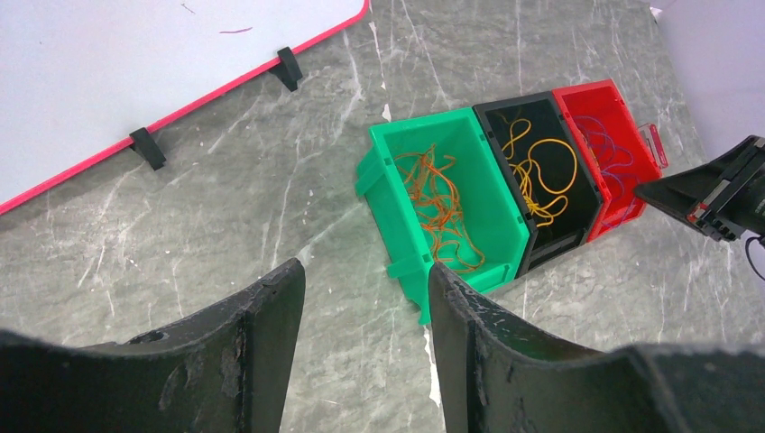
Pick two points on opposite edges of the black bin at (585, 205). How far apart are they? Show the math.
Actual size ≈ 18.1 cm
Edges: (523, 96), (563, 253)
Size in pixels = √((563 - 523)² + (253 - 96)²) = 162 px
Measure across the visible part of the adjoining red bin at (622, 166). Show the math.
Actual size ≈ 18.1 cm
Edges: (594, 83), (628, 220)
Size in pixels = √((628 - 594)² + (220 - 83)²) = 141 px
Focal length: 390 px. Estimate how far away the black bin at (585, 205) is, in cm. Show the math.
Depth = focal length × actual size / size in pixels = 390 × 18.1 / 162 = 43.6 cm
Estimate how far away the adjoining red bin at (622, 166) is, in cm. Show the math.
Depth = focal length × actual size / size in pixels = 390 × 18.1 / 141 = 50.1 cm
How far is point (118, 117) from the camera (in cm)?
30.5
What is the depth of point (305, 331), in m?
0.349
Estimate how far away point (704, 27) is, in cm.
71.8
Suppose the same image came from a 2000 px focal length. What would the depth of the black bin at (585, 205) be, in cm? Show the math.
Depth = focal length × actual size / size in pixels = 2000 × 18.1 / 162 = 223.5 cm
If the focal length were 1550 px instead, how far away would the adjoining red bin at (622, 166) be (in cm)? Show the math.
Depth = focal length × actual size / size in pixels = 1550 × 18.1 / 141 = 199.0 cm
